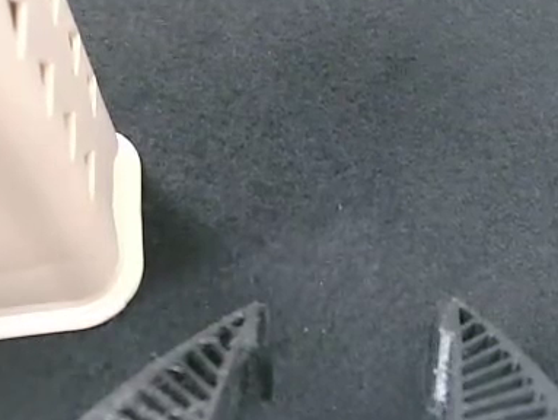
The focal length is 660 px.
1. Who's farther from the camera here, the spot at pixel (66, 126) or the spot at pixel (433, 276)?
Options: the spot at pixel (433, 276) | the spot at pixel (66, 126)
the spot at pixel (433, 276)
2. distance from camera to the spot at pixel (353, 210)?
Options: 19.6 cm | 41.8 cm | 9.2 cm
19.6 cm
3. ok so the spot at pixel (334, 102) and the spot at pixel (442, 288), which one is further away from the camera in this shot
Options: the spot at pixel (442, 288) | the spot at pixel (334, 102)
the spot at pixel (334, 102)
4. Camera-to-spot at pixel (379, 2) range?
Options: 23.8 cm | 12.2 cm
23.8 cm
